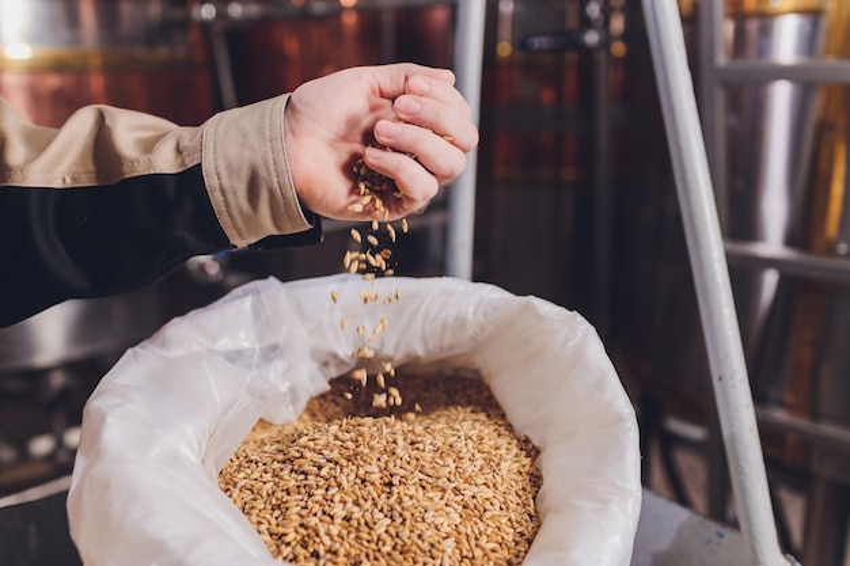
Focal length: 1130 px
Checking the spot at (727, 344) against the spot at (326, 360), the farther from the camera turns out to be the spot at (326, 360).
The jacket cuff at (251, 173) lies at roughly 0.800 m from the camera.
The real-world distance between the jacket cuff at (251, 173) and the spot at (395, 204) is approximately 0.117 m.
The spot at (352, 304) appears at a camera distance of 0.897 m.
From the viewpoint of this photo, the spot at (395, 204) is 0.857 m away.
